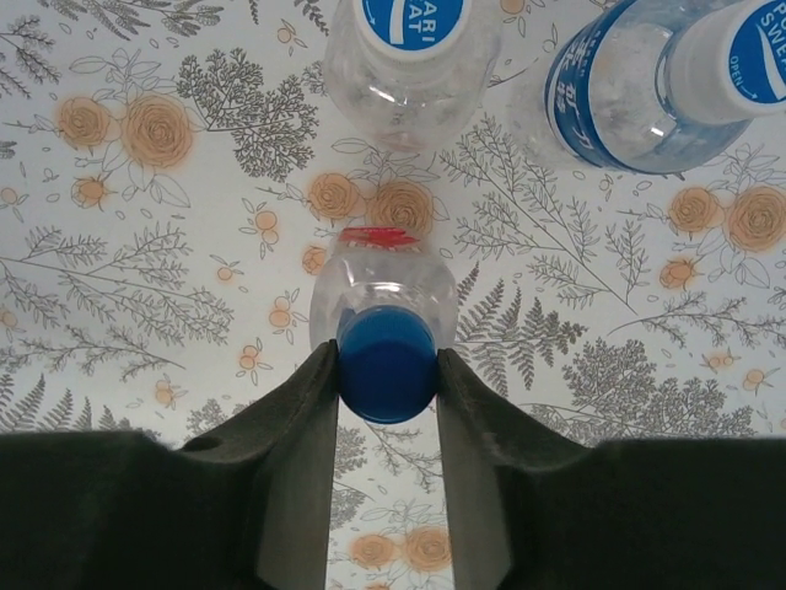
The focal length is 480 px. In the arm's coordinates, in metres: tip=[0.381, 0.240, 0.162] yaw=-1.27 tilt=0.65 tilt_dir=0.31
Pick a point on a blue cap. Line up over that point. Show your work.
Blue cap: at (387, 363)
Going straight down, the gripper lands at: (389, 355)
Gap right in the image ~ 0.000 m
Gap up in the image ~ 0.003 m
Image right, in the arm's axes = (cos(yaw), sin(yaw)) = (cos(-1.27), sin(-1.27)) = (0.296, -0.955)
Image up, in the arm's axes = (-sin(yaw), cos(yaw)) = (0.955, 0.296)
Move = gap right * image right + gap up * image up = 0.000 * (0.296, -0.955) + 0.003 * (0.955, 0.296) = (0.003, 0.001) m
New position = tip + move = (0.381, 0.240) + (0.003, 0.001) = (0.384, 0.241) m
Length of the move = sqrt(0.003**2 + 0.001**2) = 0.003 m
Lined up before moving (within 0.02 m)? 0.003 < 0.02, so yes
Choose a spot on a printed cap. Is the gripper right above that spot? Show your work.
Printed cap: at (418, 19)
Going straight down, the gripper lands at: (389, 355)
Gap right in the image ~ 0.008 m
Gap up in the image ~ 0.099 m
Image right, in the arm's axes = (cos(yaw), sin(yaw)) = (cos(-1.27), sin(-1.27)) = (0.296, -0.955)
Image up, in the arm's axes = (-sin(yaw), cos(yaw)) = (0.955, 0.296)
Move = gap right * image right + gap up * image up = 0.008 * (0.296, -0.955) + 0.099 * (0.955, 0.296) = (0.097, 0.022) m
New position = tip + move = (0.381, 0.240) + (0.097, 0.022) = (0.478, 0.262) m
Length of the move = sqrt(0.097**2 + 0.022**2) = 0.099 m
Lined up (within 0.02 m)? 0.099 >= 0.02, so no
